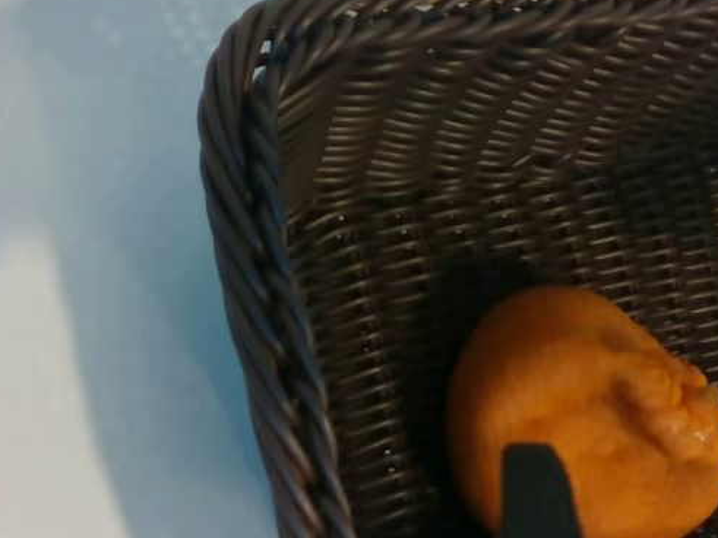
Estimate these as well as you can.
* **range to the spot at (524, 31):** 10.8 cm
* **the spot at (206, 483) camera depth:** 12.8 cm
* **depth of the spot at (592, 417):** 11.4 cm
